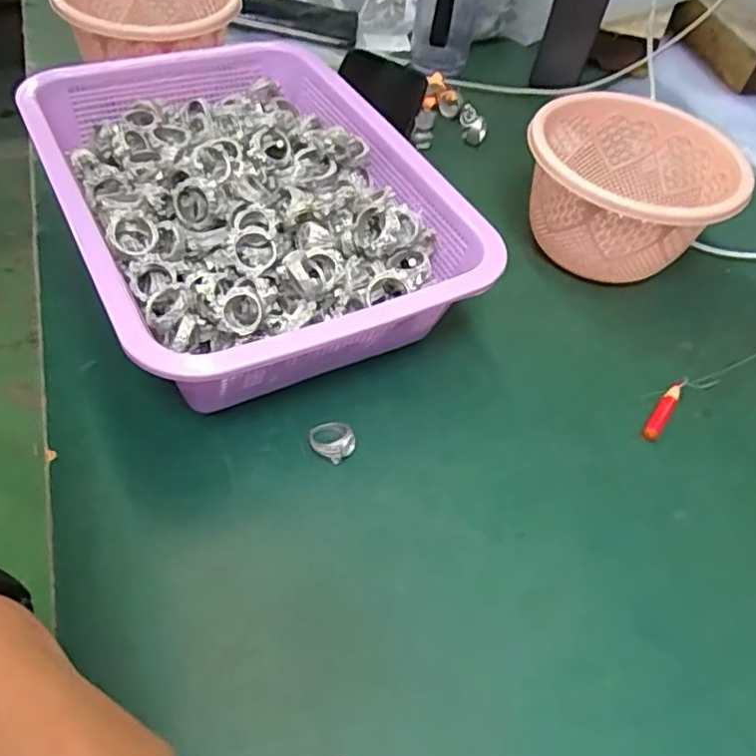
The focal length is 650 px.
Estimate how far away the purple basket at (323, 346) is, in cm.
44.1
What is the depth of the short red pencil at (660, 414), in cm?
40.7
